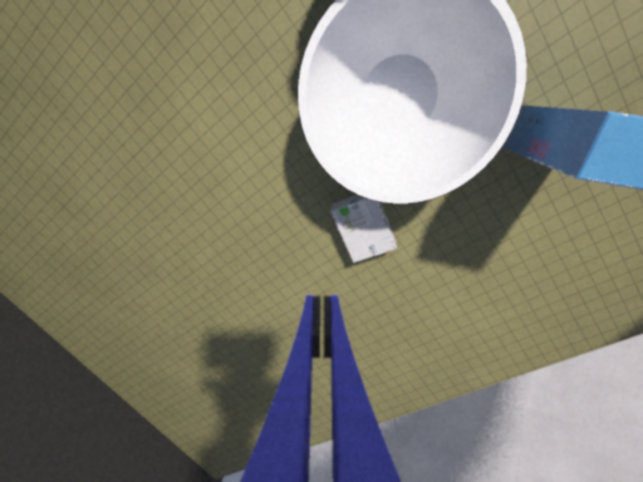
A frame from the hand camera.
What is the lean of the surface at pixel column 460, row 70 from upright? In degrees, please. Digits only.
37
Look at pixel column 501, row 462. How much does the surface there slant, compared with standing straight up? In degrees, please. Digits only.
0
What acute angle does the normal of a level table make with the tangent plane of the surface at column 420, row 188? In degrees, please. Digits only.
9
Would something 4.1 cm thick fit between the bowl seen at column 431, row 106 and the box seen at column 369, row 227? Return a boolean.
False
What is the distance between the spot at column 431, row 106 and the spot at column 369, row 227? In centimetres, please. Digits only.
10.6
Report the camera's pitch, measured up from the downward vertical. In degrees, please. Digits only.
26
